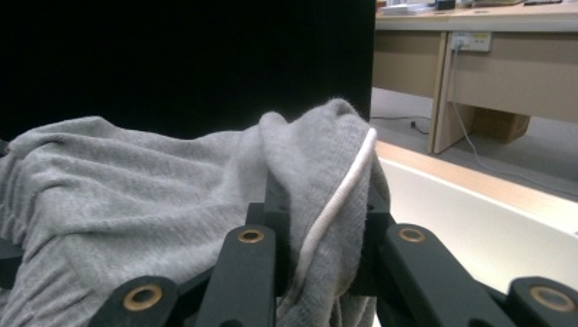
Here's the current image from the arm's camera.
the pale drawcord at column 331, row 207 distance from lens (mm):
79
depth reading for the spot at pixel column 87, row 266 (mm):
94
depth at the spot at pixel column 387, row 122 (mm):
2335
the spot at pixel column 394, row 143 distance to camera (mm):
2041
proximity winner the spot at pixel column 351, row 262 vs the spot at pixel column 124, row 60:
spot at pixel column 351, row 262
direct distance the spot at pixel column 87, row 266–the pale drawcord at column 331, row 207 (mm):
77
